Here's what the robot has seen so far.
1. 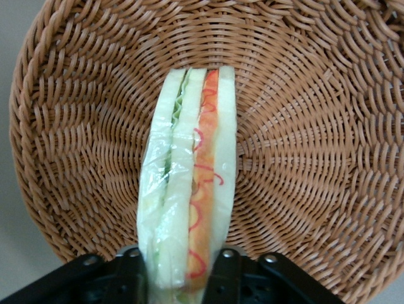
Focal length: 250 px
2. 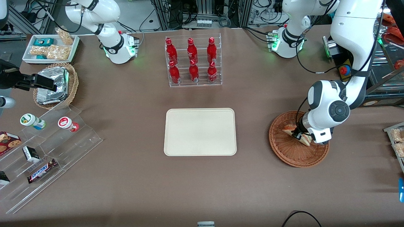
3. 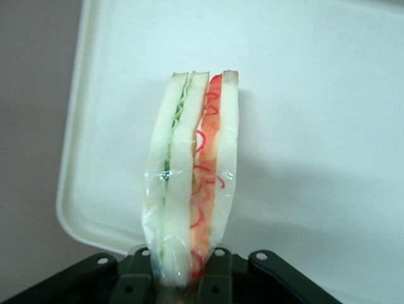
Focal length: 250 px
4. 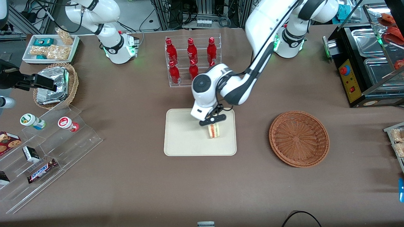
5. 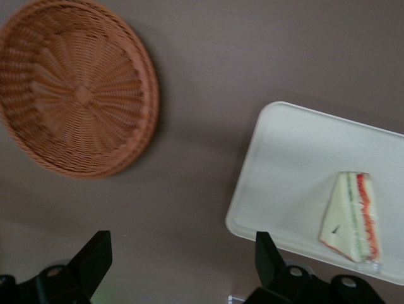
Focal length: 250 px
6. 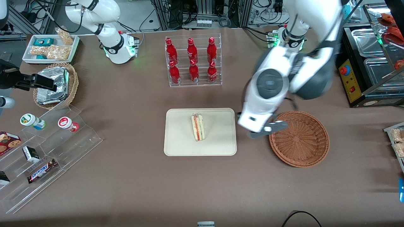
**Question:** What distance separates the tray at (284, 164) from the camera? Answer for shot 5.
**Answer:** ~17.0 in

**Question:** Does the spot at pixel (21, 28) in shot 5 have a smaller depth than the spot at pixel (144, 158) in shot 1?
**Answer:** Nope

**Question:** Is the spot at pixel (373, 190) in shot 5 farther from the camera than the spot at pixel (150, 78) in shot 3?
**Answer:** Yep

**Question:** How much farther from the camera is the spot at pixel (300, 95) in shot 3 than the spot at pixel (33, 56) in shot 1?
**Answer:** 1.6 in

